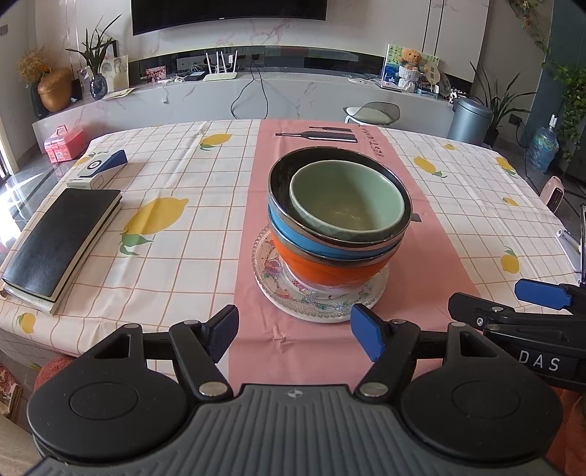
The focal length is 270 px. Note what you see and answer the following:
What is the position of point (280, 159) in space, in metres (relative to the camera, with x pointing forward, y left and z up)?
(0.229, 0.011, 0.074)

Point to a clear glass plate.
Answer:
(278, 289)

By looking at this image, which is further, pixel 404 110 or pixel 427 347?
pixel 404 110

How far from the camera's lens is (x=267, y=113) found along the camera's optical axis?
1.466m

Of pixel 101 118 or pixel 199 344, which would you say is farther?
pixel 101 118

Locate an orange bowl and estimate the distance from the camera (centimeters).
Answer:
(322,269), 21.0 centimeters

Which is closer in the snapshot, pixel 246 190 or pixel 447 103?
pixel 246 190

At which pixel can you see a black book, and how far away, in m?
(59, 249), 0.262 m

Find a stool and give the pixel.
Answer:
[370,114]

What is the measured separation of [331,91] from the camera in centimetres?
137.6

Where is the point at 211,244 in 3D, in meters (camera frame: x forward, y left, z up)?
(0.319, 0.100, 0.000)

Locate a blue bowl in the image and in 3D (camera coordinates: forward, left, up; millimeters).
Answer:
[293,229], at (196, 0, 11)

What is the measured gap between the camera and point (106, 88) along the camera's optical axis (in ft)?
4.290

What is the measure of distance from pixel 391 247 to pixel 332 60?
1726 millimetres

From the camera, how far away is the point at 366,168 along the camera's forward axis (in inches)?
9.57

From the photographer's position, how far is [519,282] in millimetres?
297

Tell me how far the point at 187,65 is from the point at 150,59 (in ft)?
0.926

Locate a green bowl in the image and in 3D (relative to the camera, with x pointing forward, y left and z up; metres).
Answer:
[348,198], at (0.249, -0.051, 0.043)

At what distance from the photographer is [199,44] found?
1309 millimetres

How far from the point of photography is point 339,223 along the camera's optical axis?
244 mm

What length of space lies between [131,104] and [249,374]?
1777 millimetres

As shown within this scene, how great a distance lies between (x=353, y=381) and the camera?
0.214 metres

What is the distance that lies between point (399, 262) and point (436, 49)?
1858 millimetres
